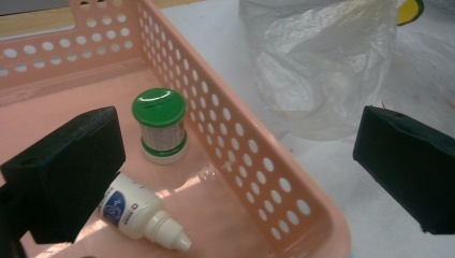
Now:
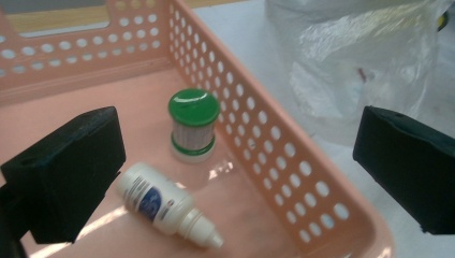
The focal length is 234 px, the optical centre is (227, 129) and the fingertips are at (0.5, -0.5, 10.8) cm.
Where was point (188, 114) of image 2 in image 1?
[152, 114]
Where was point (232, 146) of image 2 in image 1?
[205, 145]
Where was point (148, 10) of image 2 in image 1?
[116, 10]
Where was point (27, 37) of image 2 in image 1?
out of view
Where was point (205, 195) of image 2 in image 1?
[176, 195]
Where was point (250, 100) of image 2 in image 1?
[214, 97]
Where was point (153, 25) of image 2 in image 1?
[124, 25]
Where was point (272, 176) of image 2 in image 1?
[241, 174]
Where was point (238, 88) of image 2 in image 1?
[203, 86]
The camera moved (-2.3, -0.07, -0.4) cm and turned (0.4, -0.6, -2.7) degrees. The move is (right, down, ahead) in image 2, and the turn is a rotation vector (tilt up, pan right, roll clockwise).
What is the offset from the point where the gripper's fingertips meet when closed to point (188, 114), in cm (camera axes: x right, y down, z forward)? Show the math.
Match in image 1: (152, 114)
Lens distortion: small
Corrected for the turn = (152, 114) rotated by (-0.4, 0.6, 2.7) degrees = (155, 112)
Parallax in x = 155 − 188 = -33 px
Pixels from centre = 155 − 227 = -72 px
Depth = (focal length × move right − pixels from centre × move ahead) ÷ parallax = (234 × (-2.3) − (-72) × (-0.4)) ÷ (-33) = (-538.2 − 28.8) ÷ (-33) = -567 ÷ (-33) = 17.2 cm
Right of the camera = (x − centre x) × depth ÷ focal length = (188 − 227) × 17.2 ÷ 234 = -2.9 cm
Down from the camera = (y − centre y) × depth ÷ focal length = (114 − 129) × 17.2 ÷ 234 = -1.1 cm
From the fingertips = (right, down, depth) − fingertips = (-2.9, -1.1, 17.2) − (0.5, -0.5, 10.8) = (-3.4, -0.6, 6.4) cm
Between the fingers? no
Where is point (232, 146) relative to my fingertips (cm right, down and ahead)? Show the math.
Match in image 1: (205, 145)
Lens distortion: small
Corrected for the turn = (205, 145) rotated by (-0.4, 0.6, 2.7) degrees = (207, 146)
Parallax in x = 207 − 232 = -25 px
Pixels from centre = 207 − 227 = -20 px
Depth = (focal length × move right − pixels from centre × move ahead) ÷ parallax = (234 × (-2.3) − (-20) × (-0.4)) ÷ (-25) = (-538.2 − 8) ÷ (-25) = -546.2 ÷ (-25) = 21.8 cm
Right of the camera = (x − centre x) × depth ÷ focal length = (232 − 227) × 21.8 ÷ 234 = 0.5 cm
Down from the camera = (y − centre y) × depth ÷ focal length = (146 − 129) × 21.8 ÷ 234 = 1.6 cm
From the fingertips = (right, down, depth) − fingertips = (0.5, 1.6, 21.8) − (0.5, -0.5, 10.8) = (0.0, 2.1, 11.0) cm
Between the fingers? no
